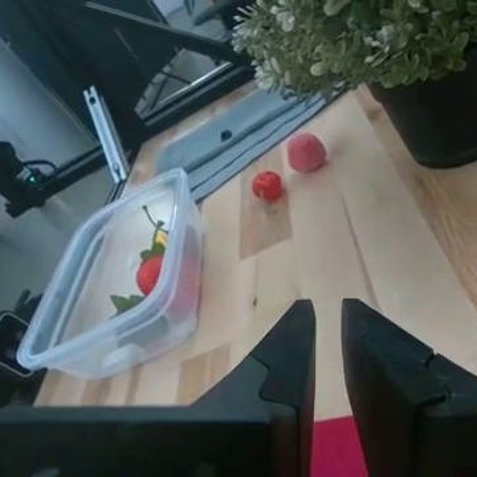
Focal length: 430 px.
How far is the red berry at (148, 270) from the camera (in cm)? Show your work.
Real size ~ 2.6 cm
Edge pixels: (142, 292), (152, 257)
Size in the image = sqrt((152 - 142)**2 + (292 - 257)**2) = 36 px
Distance from the camera = focal length * real size / size in the image = 430 * 2.6 / 36 = 31.1 cm
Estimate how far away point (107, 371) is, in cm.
29.5
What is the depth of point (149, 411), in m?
0.04
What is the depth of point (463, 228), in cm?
24.4
